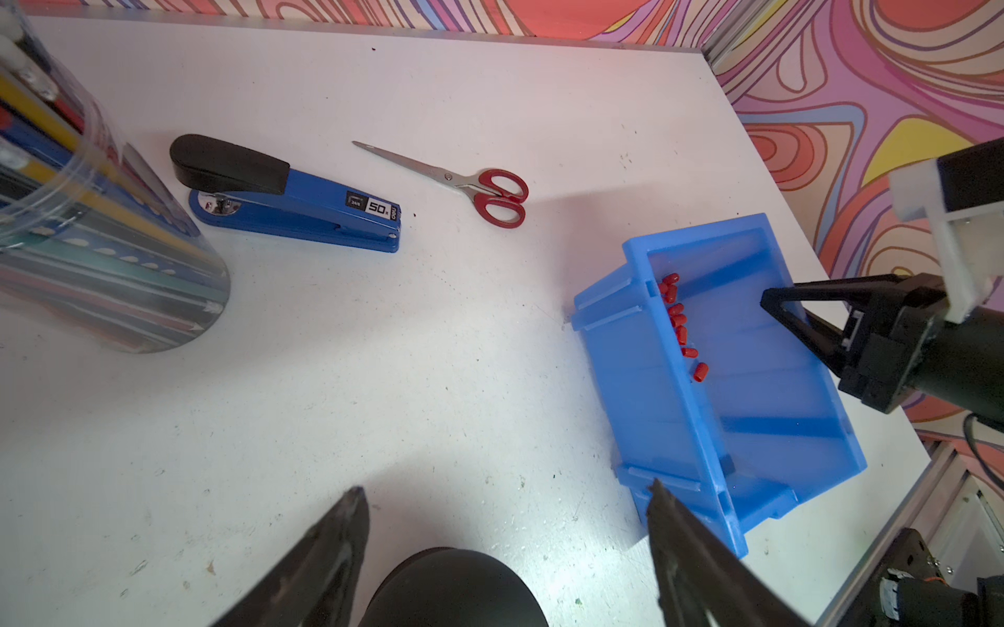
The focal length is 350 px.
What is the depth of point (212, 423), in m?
0.236
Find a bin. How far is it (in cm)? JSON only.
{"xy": [652, 424], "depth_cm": 27.6}
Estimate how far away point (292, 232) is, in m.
0.285
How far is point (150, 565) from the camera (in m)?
0.205
